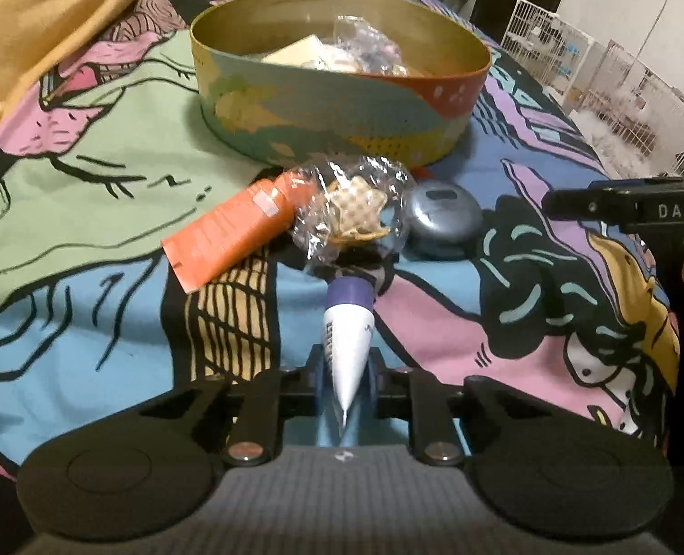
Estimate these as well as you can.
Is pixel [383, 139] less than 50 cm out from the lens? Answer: yes
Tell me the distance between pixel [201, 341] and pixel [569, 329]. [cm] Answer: approx. 22.6 cm
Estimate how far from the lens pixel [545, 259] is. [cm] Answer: approx. 20.8 cm
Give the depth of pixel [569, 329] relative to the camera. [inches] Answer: approx. 7.4 in
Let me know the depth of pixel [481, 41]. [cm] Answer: approx. 24.9 cm
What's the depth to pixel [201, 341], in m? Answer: approx. 0.159 m
